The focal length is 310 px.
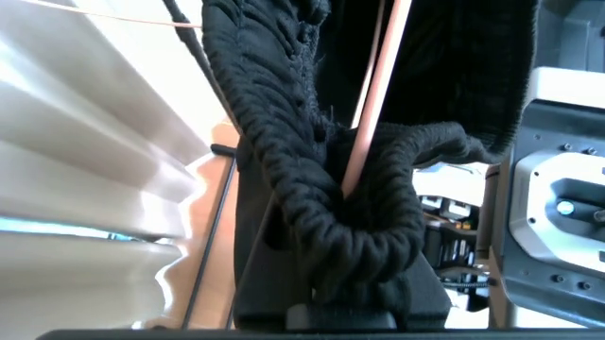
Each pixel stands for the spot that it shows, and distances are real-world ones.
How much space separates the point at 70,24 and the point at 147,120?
1.262 ft

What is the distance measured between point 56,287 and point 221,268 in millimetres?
607

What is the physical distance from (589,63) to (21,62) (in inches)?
35.71

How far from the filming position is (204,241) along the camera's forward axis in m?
1.284

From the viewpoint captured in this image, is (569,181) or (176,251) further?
(176,251)

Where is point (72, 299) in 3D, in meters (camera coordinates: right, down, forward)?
(-0.545, 0.315, 0.746)

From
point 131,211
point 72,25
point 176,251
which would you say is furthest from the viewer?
point 176,251

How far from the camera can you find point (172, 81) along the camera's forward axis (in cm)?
107.2

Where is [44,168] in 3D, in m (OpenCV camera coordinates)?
(-0.520, -0.002, 0.635)

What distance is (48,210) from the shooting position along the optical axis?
2.020 ft

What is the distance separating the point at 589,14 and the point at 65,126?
35.85 inches

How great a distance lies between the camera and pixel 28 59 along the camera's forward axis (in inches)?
22.95

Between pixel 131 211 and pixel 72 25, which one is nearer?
pixel 72 25

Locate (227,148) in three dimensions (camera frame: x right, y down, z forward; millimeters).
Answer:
(-310, -92, 1362)

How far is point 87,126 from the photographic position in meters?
0.664

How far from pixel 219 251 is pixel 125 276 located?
36.3 cm

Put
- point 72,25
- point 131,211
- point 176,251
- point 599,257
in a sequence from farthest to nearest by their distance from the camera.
1. point 176,251
2. point 131,211
3. point 72,25
4. point 599,257

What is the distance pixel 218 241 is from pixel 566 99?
1.172m

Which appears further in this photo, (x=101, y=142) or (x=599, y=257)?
(x=101, y=142)

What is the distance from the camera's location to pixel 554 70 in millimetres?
432

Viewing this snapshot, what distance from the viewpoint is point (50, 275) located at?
27.04 inches

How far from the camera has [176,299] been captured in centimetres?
122.6

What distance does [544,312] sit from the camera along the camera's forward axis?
0.349m
